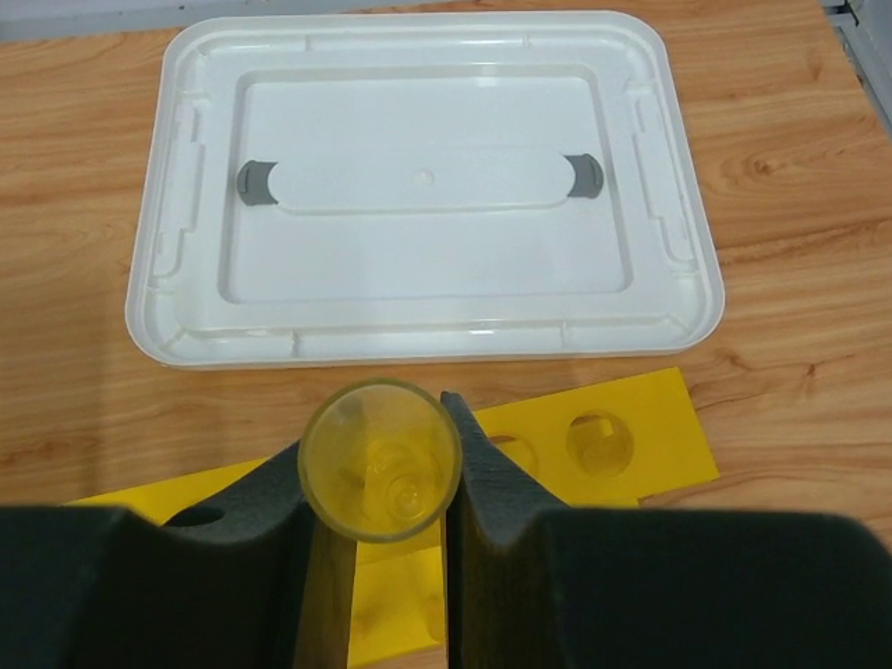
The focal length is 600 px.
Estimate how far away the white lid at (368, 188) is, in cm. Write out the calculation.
Physical size ≈ 29.5 cm
Endpoints: (143, 194), (695, 181)
Size in the image = √((695 − 143)² + (194 − 181)²) = 552 px
Distance from the camera = focal length × physical size / size in the image = 600 × 29.5 / 552 = 32.1 cm
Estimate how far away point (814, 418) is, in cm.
29.1
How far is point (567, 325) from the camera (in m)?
0.304
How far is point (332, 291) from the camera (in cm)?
30.9
